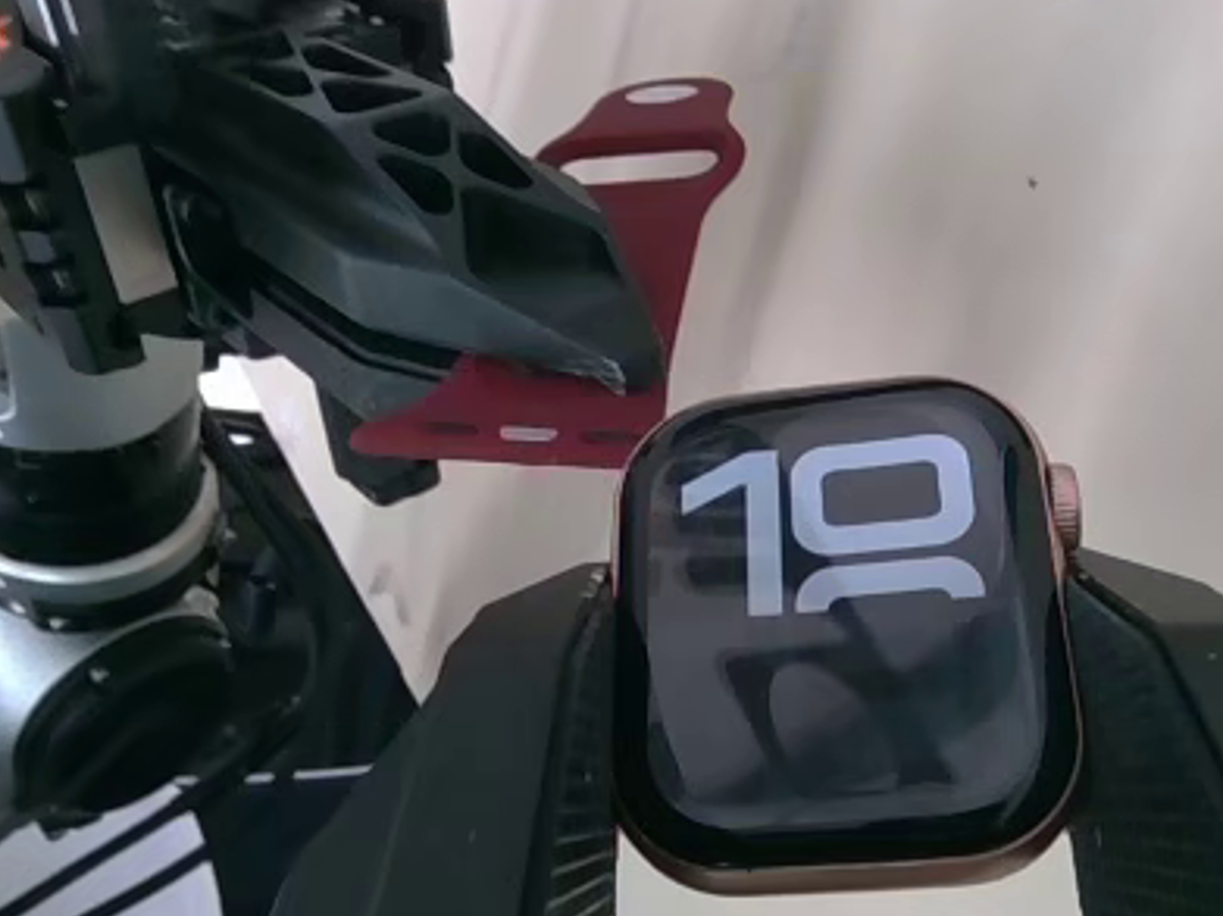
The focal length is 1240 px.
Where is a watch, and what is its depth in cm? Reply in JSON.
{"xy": [849, 629], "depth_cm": 8.8}
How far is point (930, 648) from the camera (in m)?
0.087
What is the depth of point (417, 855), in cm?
6.4
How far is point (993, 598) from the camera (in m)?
0.088
